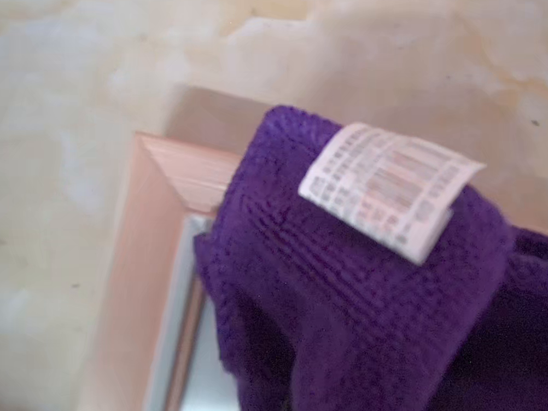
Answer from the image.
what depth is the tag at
I'd estimate 6.7 centimeters.
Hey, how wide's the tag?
Just about 2.7 centimeters.
